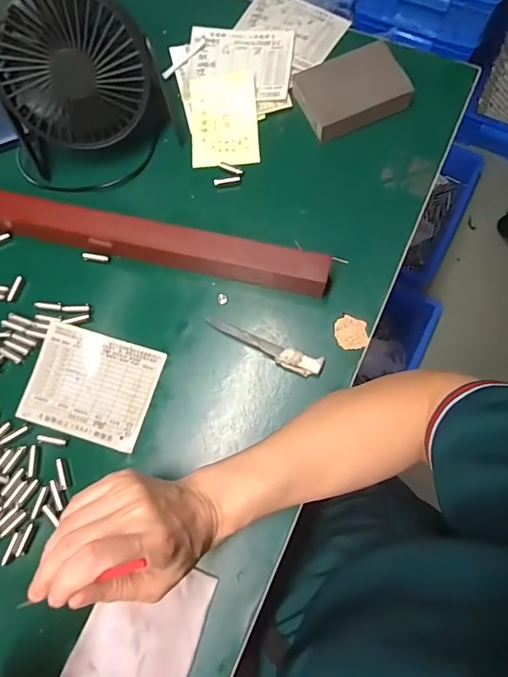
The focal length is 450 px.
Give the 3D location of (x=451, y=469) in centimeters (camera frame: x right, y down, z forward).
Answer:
(12.5, 8.3, 28.4)

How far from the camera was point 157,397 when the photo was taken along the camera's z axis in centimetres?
38.9

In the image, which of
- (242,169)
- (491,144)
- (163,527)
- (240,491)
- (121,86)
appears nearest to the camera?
(163,527)

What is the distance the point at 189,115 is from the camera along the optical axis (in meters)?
0.460

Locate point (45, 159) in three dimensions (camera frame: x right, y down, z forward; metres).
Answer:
(-0.211, -0.182, 0.455)

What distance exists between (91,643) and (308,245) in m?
0.369

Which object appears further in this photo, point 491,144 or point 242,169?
point 491,144

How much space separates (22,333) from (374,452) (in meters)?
0.319

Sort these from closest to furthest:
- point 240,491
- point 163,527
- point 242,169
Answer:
point 163,527, point 240,491, point 242,169

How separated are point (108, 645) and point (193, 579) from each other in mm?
76

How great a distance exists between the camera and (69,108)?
39.8cm

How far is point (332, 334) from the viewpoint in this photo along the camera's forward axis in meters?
0.396

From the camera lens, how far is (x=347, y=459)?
12.86 inches

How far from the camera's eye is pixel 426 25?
1044 mm

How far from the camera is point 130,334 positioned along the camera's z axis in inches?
15.82

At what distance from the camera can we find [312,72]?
0.435 m

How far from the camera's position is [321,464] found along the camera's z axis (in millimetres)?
323

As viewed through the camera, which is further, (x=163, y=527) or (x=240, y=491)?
(x=240, y=491)

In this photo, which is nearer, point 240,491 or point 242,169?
point 240,491

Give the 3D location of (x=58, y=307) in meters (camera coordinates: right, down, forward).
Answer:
(-0.178, -0.029, 0.409)

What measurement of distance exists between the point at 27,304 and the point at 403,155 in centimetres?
38.8

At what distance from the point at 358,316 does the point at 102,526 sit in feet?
0.867

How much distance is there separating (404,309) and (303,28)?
2.538 ft
